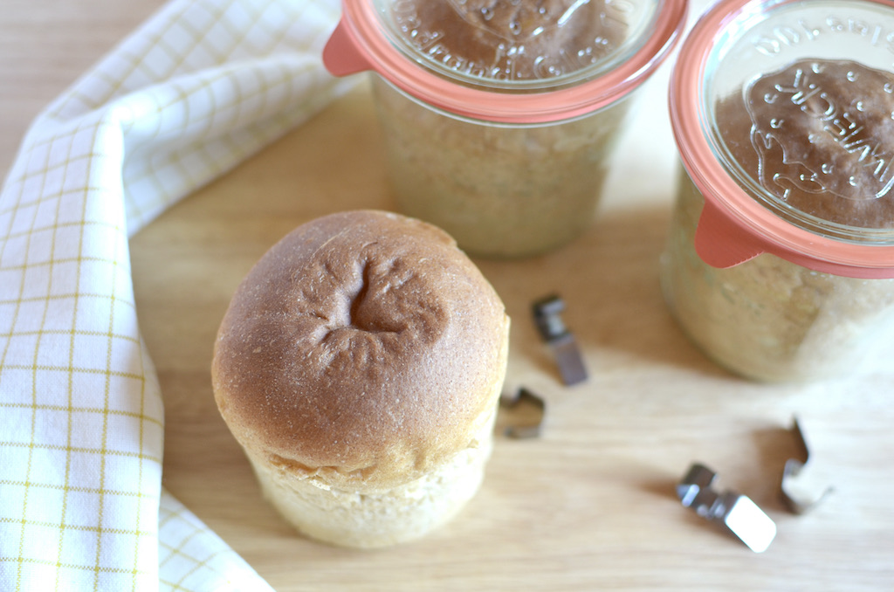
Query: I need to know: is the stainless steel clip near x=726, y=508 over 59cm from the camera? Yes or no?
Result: No.
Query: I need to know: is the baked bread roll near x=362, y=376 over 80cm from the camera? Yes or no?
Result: No.
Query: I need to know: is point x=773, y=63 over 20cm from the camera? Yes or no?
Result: Yes.
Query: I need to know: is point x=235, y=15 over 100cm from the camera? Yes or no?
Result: No.
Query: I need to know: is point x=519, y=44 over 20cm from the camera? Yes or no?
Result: Yes.
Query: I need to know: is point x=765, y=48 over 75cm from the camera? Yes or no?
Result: No.
